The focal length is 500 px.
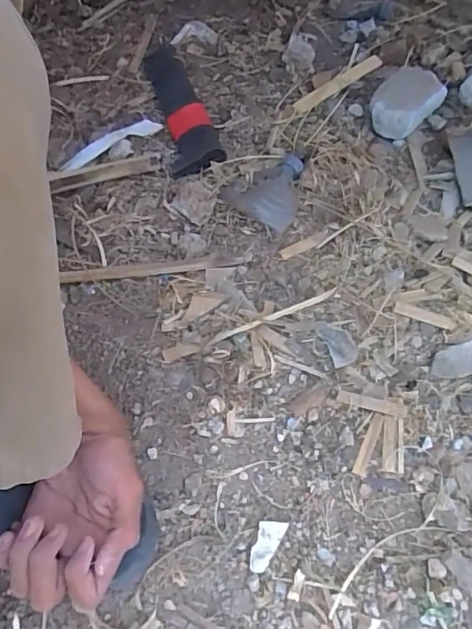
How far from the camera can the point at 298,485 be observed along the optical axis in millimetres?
517

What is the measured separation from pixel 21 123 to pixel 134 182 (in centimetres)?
55.1

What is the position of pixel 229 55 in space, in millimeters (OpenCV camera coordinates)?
(-11, -446, 840)

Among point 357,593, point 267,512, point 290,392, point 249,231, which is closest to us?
point 357,593

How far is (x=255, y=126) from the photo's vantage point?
75.2 centimetres

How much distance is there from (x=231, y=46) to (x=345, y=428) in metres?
0.673

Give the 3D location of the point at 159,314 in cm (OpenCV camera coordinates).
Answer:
(-9.1, -0.1, 60.8)

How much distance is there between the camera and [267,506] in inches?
20.05

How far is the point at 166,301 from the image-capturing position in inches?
24.17

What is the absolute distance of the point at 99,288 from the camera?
2.074ft

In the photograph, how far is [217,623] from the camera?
0.458 metres

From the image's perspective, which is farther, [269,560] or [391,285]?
[391,285]

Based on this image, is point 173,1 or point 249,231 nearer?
point 249,231

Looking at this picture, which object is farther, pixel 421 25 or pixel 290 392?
pixel 421 25

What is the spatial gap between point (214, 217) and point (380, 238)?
21.9 cm

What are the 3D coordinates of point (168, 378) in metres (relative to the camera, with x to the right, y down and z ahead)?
(-0.073, 0.069, 0.566)

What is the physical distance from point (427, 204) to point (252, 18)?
0.490 m

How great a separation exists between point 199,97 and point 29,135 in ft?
2.277

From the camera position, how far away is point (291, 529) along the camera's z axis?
49.8 centimetres

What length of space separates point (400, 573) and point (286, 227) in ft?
1.328

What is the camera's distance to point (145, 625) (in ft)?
1.520

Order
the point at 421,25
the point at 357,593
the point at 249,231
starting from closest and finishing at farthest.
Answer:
1. the point at 357,593
2. the point at 249,231
3. the point at 421,25

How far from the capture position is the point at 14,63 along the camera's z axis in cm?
16.0
